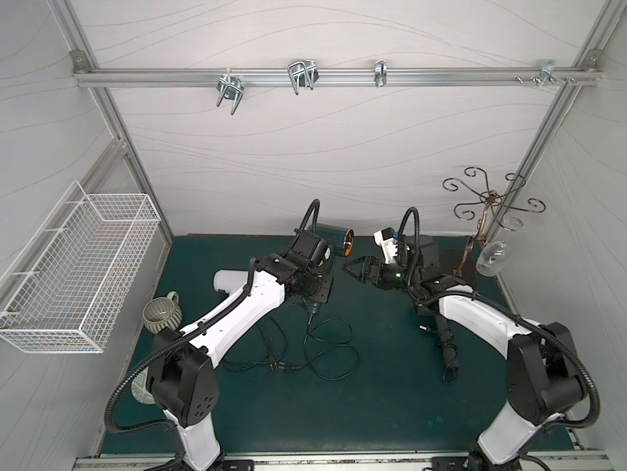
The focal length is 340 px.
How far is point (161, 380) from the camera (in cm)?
48.2
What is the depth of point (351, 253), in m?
0.881
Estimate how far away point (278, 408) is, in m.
0.860
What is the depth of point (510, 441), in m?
0.582
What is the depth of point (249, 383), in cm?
91.1
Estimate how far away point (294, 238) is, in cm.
67.9
